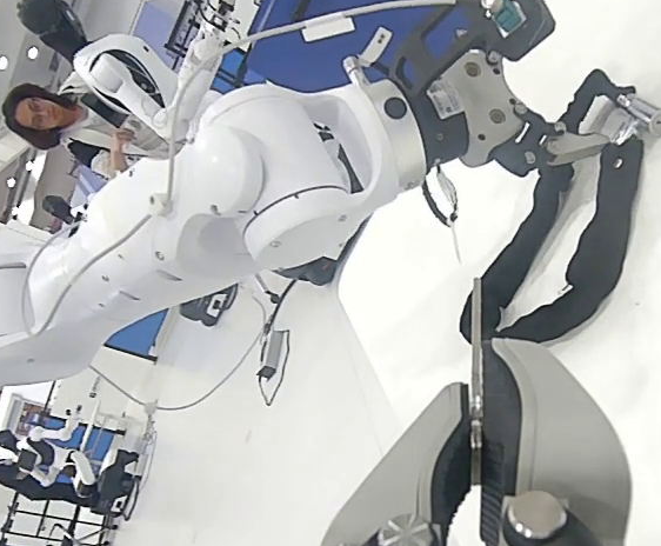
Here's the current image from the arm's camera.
Input: From the camera, how far is the surface at (558, 324)?
Output: Maybe 38.8 cm.
Input: From the camera, how far is the surface at (334, 86)?
Output: Maybe 136.0 cm.
Input: From the camera, how far is the surface at (292, 228)?
Output: Maybe 36.4 cm.
Input: From the camera, how far is the surface at (549, 152)?
Output: Maybe 42.1 cm.
Input: From the camera, how far is the surface at (449, 141)?
Output: Maybe 40.1 cm.
Input: From the camera, how far is the surface at (322, 81)?
Output: Maybe 135.9 cm.
Input: Work out how far the surface at (191, 220) is from the camera's viewpoint.
Output: That's 37.7 cm.
Input: So how far is the surface at (334, 86) from the surface at (558, 324)?
Output: Just about 107.7 cm.
